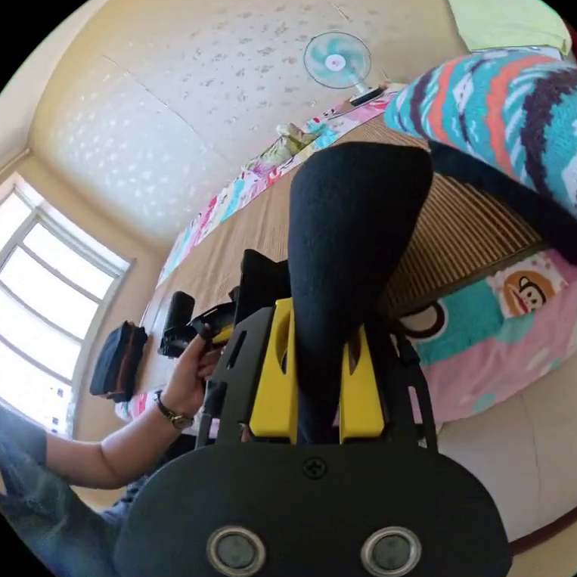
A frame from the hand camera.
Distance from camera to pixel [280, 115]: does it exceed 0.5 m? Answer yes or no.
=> yes
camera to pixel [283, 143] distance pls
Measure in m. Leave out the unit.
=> 0.97
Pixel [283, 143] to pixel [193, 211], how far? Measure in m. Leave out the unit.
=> 1.15
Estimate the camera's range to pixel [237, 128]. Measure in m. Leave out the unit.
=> 1.29
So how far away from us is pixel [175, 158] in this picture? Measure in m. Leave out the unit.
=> 1.41
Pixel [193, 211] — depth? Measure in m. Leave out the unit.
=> 1.78
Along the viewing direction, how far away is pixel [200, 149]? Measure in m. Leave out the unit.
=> 1.38
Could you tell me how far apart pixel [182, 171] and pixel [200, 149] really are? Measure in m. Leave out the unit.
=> 0.24
